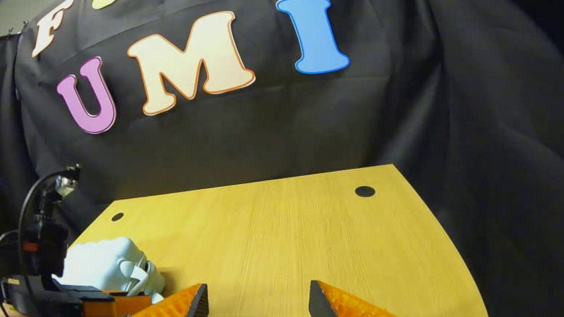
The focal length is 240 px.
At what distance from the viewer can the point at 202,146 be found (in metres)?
0.76

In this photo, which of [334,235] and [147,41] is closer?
[334,235]

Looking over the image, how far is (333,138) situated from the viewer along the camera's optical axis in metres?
0.78

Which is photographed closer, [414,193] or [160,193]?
[414,193]

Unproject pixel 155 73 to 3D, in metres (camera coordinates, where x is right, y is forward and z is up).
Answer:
(-0.396, 0.640, 0.334)

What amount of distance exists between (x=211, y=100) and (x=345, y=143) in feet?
1.54

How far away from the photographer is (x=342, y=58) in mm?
679

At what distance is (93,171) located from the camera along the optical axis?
746 millimetres

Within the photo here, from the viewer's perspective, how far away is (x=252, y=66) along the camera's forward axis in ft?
2.21

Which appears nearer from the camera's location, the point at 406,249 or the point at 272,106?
the point at 406,249

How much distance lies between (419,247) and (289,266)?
28.4 cm

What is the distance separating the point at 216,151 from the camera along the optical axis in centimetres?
77.1

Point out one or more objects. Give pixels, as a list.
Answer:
- suitcase (106,266)

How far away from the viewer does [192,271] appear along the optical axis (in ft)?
1.42

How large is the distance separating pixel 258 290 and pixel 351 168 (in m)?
0.59

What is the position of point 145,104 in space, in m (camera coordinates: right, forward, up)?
(-0.446, 0.677, 0.227)

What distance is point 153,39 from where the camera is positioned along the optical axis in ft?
1.96

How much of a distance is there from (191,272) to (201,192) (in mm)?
401
